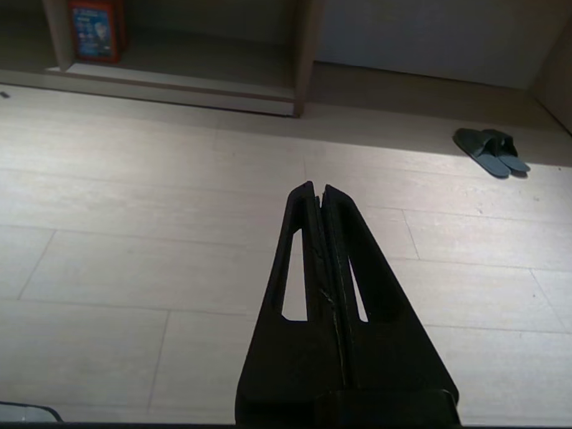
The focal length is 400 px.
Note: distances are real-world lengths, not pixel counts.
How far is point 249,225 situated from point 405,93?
3.558ft

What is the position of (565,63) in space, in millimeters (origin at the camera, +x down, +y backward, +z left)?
(-665, -1737, -1228)

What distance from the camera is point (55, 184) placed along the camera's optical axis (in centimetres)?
104.9

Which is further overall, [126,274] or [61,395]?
[126,274]

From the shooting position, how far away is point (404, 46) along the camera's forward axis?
1.81 metres

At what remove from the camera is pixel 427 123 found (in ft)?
5.18

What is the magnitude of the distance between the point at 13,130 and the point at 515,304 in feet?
4.81

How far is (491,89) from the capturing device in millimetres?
1903

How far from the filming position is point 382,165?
4.383 ft

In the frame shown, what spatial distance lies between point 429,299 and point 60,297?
2.680 ft

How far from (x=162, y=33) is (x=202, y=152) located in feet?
2.39

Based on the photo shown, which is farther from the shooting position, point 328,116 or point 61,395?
point 328,116

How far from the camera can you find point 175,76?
141.3cm

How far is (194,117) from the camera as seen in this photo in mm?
1379

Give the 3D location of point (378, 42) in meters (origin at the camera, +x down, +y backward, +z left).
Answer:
(-0.776, -1.803, -0.417)

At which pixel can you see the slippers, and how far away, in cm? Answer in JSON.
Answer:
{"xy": [490, 150], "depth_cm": 145.4}

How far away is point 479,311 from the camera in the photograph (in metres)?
0.95

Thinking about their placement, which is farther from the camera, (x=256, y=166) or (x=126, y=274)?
(x=256, y=166)
